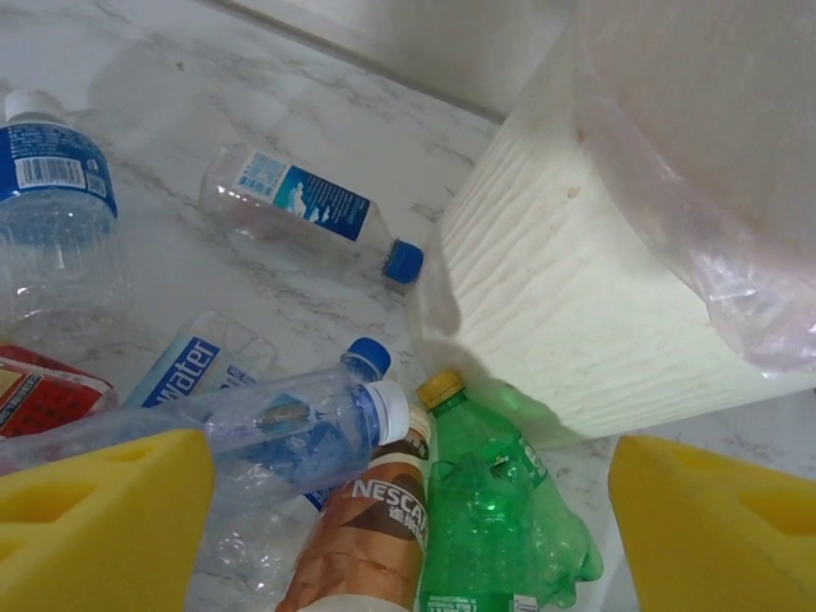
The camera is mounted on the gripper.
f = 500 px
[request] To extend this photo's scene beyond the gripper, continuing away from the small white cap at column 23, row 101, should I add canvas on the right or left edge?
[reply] right
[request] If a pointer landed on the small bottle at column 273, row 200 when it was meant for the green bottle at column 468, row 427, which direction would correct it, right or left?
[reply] right
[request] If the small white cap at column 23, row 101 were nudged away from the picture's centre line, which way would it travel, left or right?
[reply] left
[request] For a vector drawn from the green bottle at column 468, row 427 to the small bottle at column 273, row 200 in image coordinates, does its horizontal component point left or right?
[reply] left
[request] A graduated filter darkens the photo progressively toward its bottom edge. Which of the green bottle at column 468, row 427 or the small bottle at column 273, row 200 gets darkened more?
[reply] the green bottle
